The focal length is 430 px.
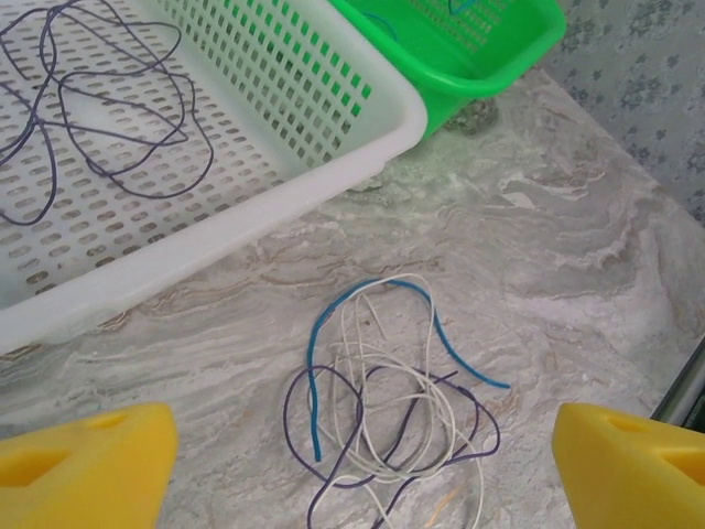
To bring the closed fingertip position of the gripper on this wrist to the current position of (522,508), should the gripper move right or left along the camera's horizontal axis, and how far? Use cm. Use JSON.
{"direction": "right", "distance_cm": 9.9}

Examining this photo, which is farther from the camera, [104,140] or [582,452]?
[104,140]

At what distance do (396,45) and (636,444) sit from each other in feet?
0.934

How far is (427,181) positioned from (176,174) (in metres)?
0.205

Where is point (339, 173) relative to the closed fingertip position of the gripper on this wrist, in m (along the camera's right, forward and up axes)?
(-0.010, 0.112, 0.078)

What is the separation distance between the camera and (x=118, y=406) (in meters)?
0.218

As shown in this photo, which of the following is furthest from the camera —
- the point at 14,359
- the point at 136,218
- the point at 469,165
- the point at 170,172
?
the point at 469,165

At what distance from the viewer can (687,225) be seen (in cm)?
49.0

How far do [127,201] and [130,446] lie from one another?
23.0 cm

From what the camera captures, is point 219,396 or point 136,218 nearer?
point 219,396

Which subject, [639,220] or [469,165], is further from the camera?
[639,220]

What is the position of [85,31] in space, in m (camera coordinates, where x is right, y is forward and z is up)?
(-0.210, 0.329, 0.180)

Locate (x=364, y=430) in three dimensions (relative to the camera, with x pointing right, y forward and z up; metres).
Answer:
(0.004, 0.252, -0.096)

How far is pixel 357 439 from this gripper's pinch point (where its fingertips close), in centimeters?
17.0

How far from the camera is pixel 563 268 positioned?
0.382m

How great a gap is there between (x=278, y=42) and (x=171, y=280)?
213 millimetres

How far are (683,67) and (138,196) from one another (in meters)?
0.615

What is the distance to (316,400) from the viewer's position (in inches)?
9.79

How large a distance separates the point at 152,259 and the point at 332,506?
0.529ft

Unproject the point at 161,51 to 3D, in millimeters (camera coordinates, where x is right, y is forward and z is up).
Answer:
(-158, 345, 172)

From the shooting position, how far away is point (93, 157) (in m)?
0.277

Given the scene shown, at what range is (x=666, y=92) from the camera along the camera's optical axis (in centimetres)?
53.4

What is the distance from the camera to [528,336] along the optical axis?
0.330 m

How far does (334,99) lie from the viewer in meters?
0.286

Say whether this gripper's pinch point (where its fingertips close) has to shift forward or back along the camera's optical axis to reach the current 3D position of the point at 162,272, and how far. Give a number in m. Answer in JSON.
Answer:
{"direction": "forward", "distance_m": 0.060}

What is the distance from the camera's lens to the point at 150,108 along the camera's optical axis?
31.2 centimetres

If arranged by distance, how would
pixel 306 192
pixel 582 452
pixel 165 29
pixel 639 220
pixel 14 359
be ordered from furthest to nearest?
1. pixel 639 220
2. pixel 165 29
3. pixel 14 359
4. pixel 306 192
5. pixel 582 452
